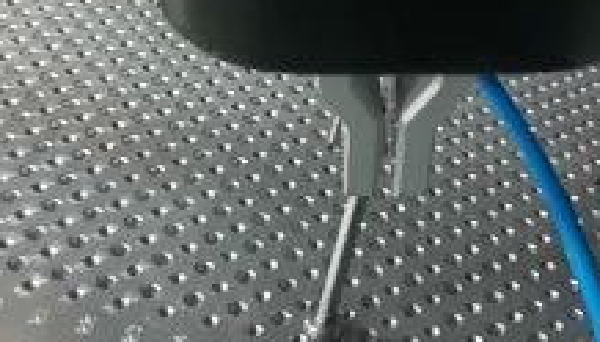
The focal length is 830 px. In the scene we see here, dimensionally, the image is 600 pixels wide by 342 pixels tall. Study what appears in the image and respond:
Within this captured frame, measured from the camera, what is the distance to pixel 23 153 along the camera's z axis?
1.430ft

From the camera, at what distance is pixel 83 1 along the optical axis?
0.558 m

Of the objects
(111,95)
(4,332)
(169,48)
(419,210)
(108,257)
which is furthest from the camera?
(169,48)

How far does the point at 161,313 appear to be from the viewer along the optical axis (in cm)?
37.3

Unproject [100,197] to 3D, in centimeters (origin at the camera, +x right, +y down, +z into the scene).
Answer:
(-9.9, 1.3, 41.9)

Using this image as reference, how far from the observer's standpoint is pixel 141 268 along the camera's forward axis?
38.9 centimetres

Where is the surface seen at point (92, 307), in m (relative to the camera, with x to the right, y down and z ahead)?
(-0.090, 0.059, 0.367)

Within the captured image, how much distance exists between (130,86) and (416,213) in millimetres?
183

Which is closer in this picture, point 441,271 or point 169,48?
point 441,271

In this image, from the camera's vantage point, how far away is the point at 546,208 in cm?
46.6

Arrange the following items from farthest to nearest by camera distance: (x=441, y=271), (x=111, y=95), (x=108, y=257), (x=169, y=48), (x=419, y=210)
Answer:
(x=169, y=48) > (x=111, y=95) > (x=419, y=210) > (x=441, y=271) > (x=108, y=257)

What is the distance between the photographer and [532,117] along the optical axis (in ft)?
1.753

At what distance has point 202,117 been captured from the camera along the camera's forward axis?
482 mm

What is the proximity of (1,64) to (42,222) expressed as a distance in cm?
13.4

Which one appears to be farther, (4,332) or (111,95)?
(111,95)

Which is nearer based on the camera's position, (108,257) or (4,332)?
(4,332)

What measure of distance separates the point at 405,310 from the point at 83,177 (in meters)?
0.174

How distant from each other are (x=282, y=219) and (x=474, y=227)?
0.343 ft

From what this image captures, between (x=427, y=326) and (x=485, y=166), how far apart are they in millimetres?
134

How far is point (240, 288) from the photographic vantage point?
0.388 metres

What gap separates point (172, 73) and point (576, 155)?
0.253m

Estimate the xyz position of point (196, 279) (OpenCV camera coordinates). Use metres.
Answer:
(-0.047, 0.050, 0.388)

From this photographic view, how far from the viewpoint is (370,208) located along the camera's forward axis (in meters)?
0.443
